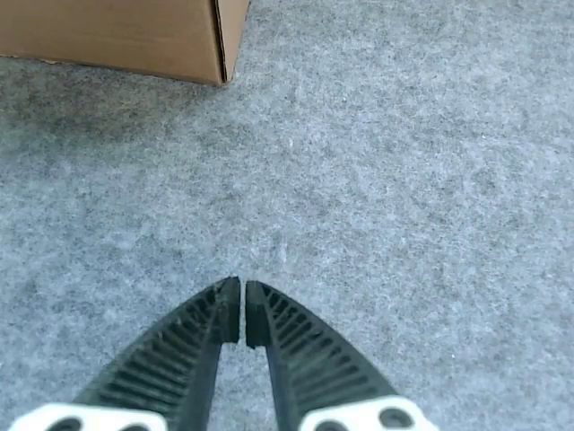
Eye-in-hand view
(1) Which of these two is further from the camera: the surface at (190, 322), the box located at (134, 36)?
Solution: the box located at (134, 36)
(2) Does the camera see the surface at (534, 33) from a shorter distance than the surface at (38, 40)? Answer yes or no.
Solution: no
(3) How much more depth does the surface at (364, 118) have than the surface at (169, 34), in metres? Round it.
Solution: 0.03 metres
